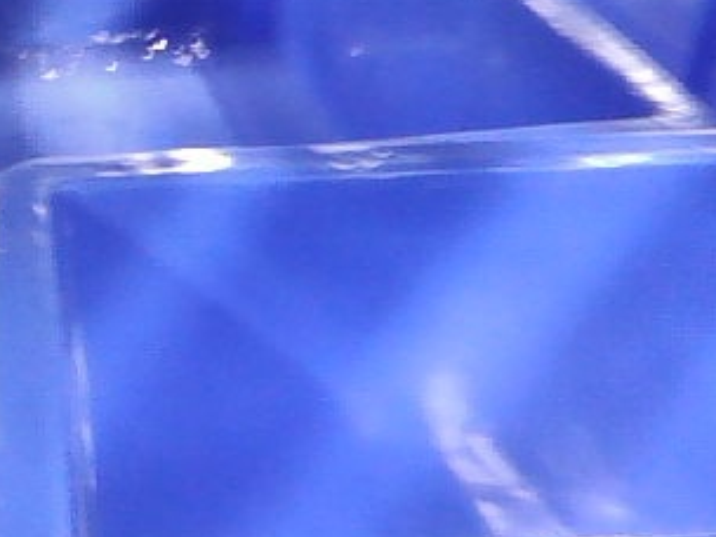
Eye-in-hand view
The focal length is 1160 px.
farther from camera (the point at (333, 191) vs the point at (681, 392)): the point at (681, 392)
the point at (206, 260) z-depth: 14in
the point at (161, 484) depth: 15in
the point at (102, 309) observed depth: 14in
the point at (655, 147) distance from lens: 15in
